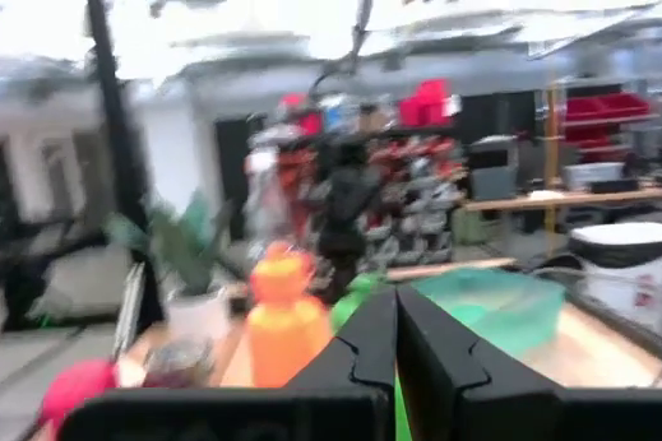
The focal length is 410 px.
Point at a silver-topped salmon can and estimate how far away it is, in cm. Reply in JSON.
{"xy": [180, 361], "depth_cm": 52.6}
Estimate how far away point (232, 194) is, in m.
3.966
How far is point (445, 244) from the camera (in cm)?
256.5
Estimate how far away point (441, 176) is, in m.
2.261
